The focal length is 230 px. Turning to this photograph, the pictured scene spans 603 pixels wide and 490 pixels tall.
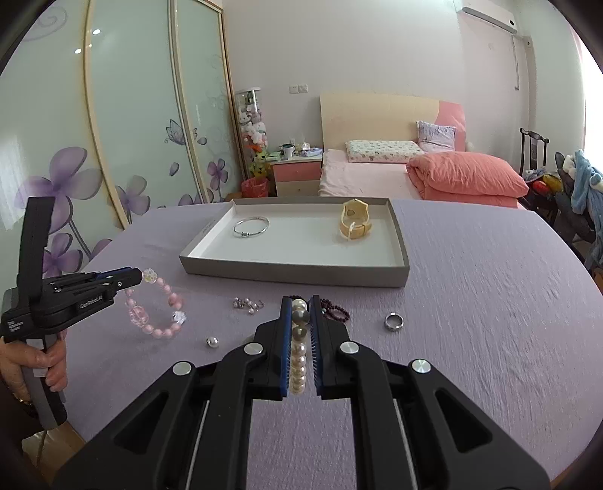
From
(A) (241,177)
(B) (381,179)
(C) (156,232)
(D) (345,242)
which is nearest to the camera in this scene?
(D) (345,242)

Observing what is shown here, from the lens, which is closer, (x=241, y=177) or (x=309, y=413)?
(x=309, y=413)

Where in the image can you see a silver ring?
[394,322]

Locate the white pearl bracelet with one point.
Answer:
[299, 362]

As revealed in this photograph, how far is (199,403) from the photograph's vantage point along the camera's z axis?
2.39 inches

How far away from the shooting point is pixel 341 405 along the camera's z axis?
166mm

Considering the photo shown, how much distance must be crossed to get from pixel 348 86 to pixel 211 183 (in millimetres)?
1547

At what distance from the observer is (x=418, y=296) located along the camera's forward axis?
0.845 feet

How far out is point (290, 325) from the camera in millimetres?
95

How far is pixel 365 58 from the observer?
1.598 metres

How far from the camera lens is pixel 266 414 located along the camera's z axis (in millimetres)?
164

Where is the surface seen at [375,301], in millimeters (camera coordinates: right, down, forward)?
(89, 68, 263)

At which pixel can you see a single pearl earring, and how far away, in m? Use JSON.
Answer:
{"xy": [212, 342], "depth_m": 0.226}

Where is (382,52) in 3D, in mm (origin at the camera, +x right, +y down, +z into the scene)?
(767, -1808, 1526)

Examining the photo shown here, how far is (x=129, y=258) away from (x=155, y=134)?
113.0 centimetres

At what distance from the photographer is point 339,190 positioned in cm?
131.1

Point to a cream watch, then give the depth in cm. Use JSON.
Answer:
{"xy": [354, 226], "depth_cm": 36.2}

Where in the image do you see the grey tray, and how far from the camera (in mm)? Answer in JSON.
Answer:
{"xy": [400, 241], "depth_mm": 314}

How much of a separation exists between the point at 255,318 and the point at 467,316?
25.7 cm

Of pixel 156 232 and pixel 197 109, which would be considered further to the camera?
pixel 197 109

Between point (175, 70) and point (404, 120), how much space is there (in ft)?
6.558

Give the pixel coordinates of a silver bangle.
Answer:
(251,226)

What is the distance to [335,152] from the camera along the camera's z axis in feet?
6.600
